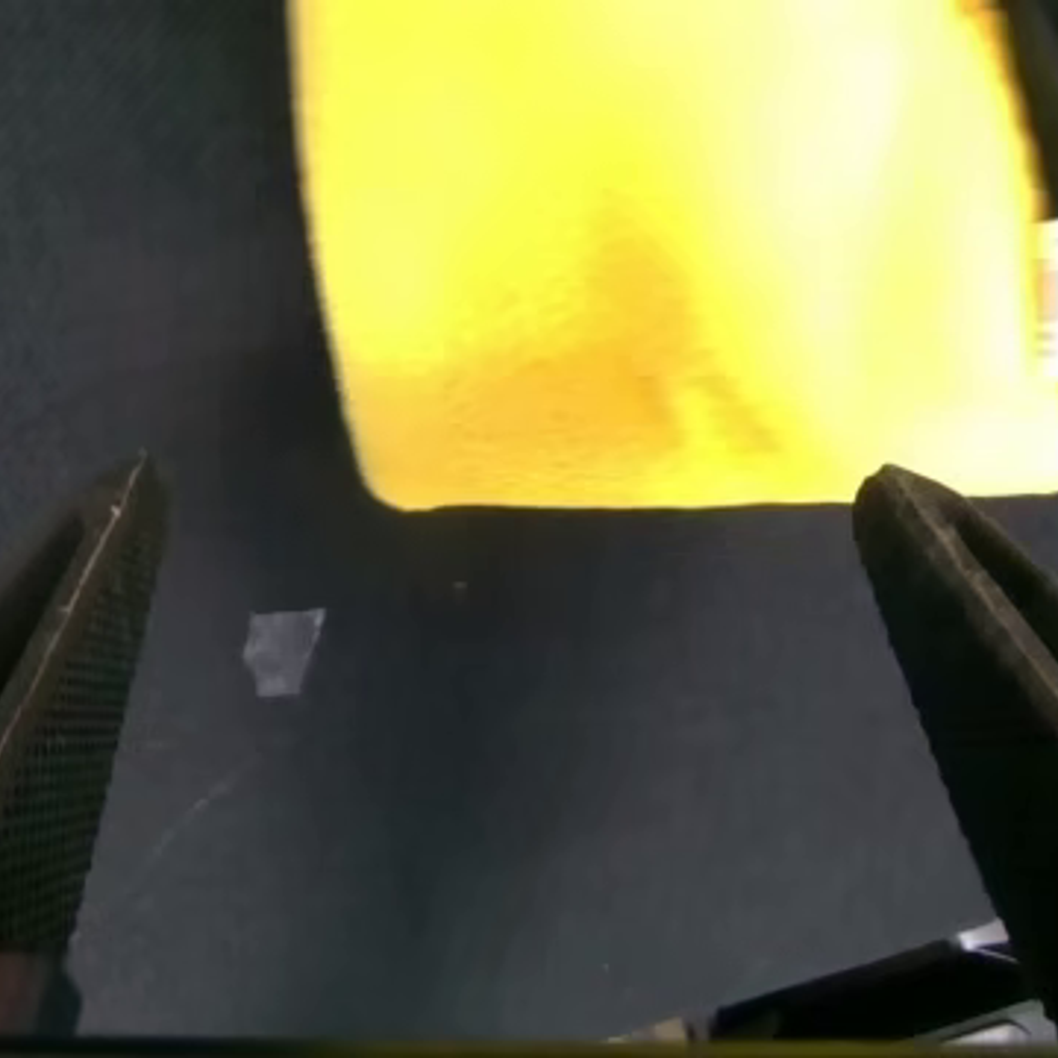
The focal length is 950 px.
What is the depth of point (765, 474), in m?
0.182
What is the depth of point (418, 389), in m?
0.177
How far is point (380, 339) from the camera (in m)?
0.172
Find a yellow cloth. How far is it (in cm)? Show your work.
Position in the image: (674, 204)
Edges: (315, 254), (1033, 254)
Span in the image = 1033 - 315 = 718 px
True span: about 12.8 cm
Distance = focal length * true span / span in the image = 950 * 12.8 / 718 = 16.9 cm
